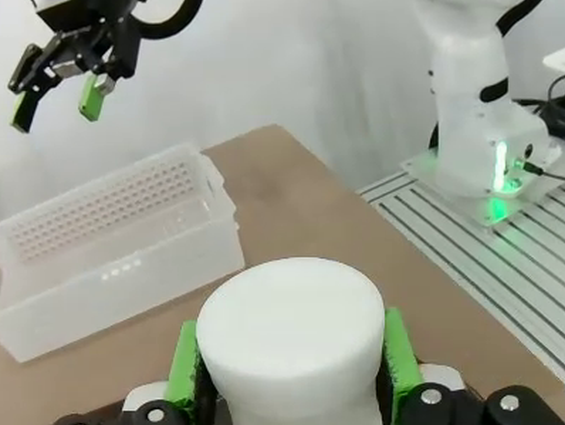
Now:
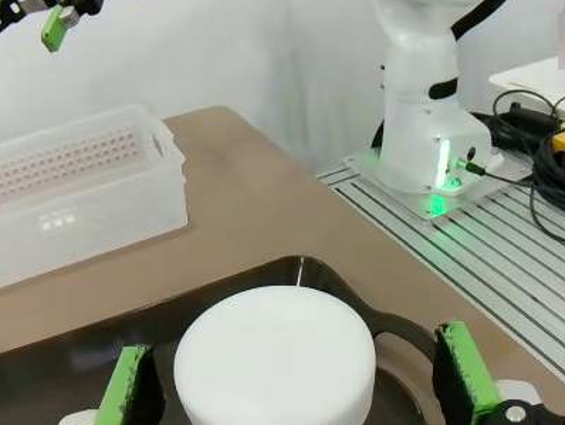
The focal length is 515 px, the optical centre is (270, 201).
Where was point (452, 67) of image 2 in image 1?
[501, 67]
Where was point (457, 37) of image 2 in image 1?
[504, 33]
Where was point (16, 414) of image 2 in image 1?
out of view
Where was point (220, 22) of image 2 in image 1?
[268, 23]
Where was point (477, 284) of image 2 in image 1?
[536, 294]
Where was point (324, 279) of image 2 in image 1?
hidden
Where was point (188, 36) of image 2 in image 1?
[237, 41]
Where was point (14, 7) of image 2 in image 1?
[50, 72]
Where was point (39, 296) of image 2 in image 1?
[108, 349]
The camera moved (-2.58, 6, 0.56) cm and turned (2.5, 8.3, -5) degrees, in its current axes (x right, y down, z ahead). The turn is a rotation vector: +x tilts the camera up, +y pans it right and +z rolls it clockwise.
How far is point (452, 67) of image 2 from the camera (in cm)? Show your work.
Match in image 1: (501, 67)
Lens distortion: too large to triangulate
Depth ≈ 69.6 cm
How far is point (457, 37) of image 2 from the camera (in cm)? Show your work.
Match in image 1: (504, 33)
Lens distortion: too large to triangulate
Depth ≈ 72.9 cm
